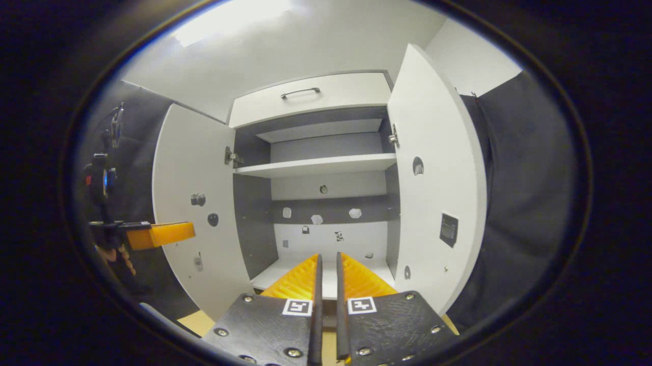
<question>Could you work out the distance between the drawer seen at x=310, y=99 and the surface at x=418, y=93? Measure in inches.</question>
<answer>11.1 inches</answer>
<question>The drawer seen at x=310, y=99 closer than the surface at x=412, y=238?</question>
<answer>no</answer>
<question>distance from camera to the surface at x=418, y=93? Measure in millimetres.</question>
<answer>171 millimetres</answer>
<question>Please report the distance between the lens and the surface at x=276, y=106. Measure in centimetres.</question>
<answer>38.1 centimetres</answer>
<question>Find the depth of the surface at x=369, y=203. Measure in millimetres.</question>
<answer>603 millimetres</answer>
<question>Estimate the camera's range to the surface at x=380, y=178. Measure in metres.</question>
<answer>0.598 metres</answer>
